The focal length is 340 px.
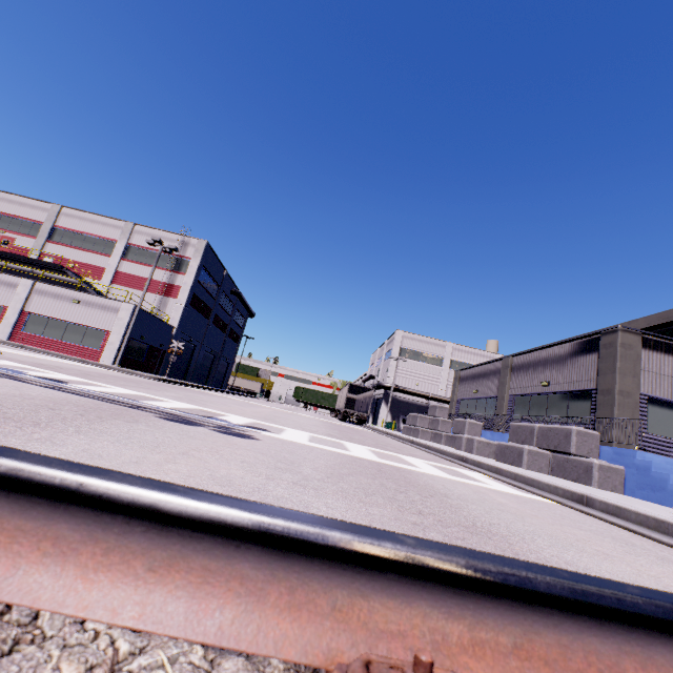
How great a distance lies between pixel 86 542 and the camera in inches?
23.3

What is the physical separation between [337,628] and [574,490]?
24.8 feet

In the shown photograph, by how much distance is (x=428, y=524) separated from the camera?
99.0 inches

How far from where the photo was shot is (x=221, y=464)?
285 cm

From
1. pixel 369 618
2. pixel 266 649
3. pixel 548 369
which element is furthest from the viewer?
pixel 548 369

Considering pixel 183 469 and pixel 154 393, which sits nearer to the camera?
pixel 183 469

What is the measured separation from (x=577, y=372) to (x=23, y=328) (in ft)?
120

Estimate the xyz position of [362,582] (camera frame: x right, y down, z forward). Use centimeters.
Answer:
(5, 45, 62)

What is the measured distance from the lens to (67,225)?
35.9 metres

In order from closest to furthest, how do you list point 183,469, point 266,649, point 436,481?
point 266,649 < point 183,469 < point 436,481

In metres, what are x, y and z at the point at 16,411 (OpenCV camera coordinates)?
(-2.84, 0.67, 2.99)

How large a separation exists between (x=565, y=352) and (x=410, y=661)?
65.8 feet

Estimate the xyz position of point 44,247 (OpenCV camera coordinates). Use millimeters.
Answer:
(-30541, -9300, 35219)

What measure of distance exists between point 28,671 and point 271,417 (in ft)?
37.2

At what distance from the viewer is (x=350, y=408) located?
49.0m

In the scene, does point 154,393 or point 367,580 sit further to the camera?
point 154,393

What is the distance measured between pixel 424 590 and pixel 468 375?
96.1 ft

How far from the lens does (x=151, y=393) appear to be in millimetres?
9289

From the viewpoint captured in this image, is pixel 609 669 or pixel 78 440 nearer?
pixel 609 669

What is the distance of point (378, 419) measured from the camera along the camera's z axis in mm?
51094

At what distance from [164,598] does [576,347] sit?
1973 centimetres

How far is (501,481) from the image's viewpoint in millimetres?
7891

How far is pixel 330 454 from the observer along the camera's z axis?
17.3 ft
